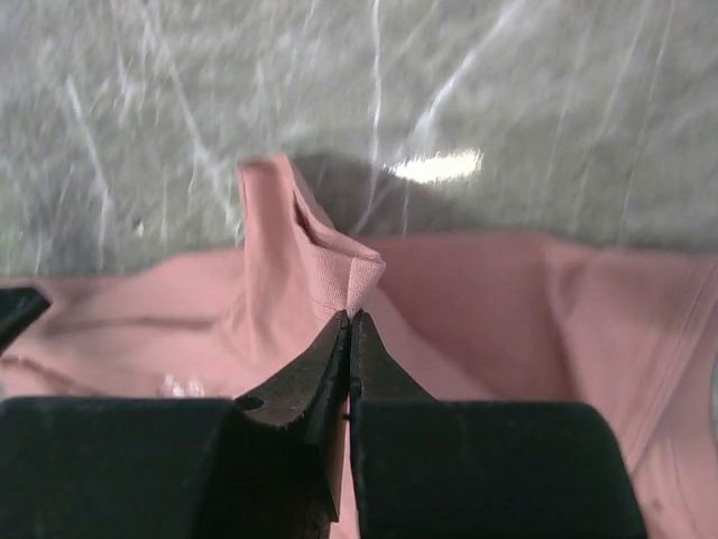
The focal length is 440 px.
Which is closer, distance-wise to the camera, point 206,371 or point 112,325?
point 206,371

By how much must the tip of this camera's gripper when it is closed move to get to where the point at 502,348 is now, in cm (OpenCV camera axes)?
(7.0, 2.1, 6.4)

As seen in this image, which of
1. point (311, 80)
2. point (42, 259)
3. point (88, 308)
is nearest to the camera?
point (311, 80)

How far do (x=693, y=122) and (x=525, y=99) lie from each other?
6.4 cm

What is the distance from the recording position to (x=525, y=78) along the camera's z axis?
191 mm

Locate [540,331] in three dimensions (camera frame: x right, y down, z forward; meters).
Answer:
(0.080, 0.030, 0.204)

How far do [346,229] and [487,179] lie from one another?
0.08 m

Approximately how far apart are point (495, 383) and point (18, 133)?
0.43 meters

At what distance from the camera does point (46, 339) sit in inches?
15.72

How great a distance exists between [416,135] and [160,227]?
0.20 m

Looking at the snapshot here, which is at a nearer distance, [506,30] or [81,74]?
[506,30]

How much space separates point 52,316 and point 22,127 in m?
0.16

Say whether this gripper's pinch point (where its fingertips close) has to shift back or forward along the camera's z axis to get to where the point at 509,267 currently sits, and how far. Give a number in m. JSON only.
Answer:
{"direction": "forward", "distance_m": 0.057}

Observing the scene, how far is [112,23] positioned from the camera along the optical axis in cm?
29.7

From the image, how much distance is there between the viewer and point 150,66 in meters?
0.29

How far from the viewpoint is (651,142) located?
17.5cm

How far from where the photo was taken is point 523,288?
20.4cm

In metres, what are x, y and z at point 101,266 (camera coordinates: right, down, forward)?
(-0.221, 0.000, 0.363)

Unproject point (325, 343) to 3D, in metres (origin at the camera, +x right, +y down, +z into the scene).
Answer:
(-0.011, 0.019, 0.113)

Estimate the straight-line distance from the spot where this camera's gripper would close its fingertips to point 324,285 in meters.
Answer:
0.03

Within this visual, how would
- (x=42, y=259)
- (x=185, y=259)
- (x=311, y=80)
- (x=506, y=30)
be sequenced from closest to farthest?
(x=506, y=30) < (x=311, y=80) < (x=185, y=259) < (x=42, y=259)

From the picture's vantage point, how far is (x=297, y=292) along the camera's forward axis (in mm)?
245

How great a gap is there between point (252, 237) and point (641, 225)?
187 millimetres

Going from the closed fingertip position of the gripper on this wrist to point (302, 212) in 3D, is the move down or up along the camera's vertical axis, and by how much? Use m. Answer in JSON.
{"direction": "up", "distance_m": 0.044}

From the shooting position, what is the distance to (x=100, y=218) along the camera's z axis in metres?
0.35

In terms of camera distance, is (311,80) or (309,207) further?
(311,80)

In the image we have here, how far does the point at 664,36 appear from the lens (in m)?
0.17
